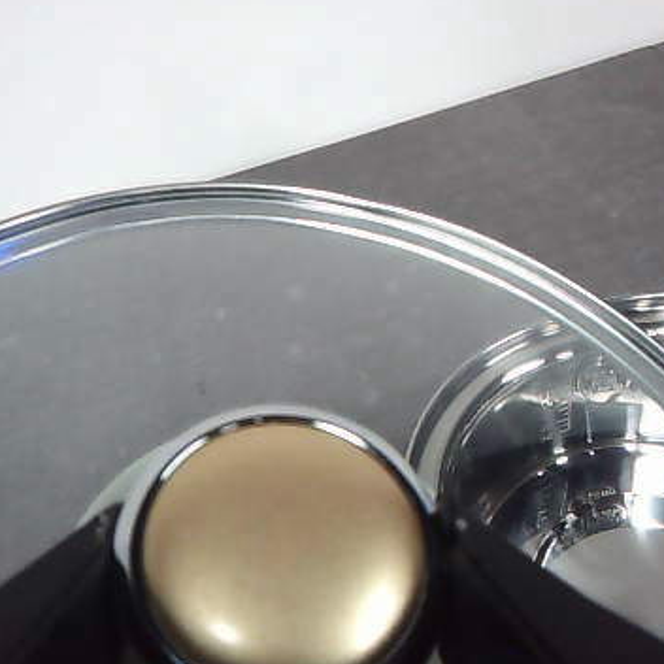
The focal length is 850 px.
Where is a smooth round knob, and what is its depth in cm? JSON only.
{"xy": [285, 570], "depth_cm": 10.6}
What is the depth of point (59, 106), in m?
0.777
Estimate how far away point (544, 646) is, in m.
0.087
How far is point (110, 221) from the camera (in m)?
0.208
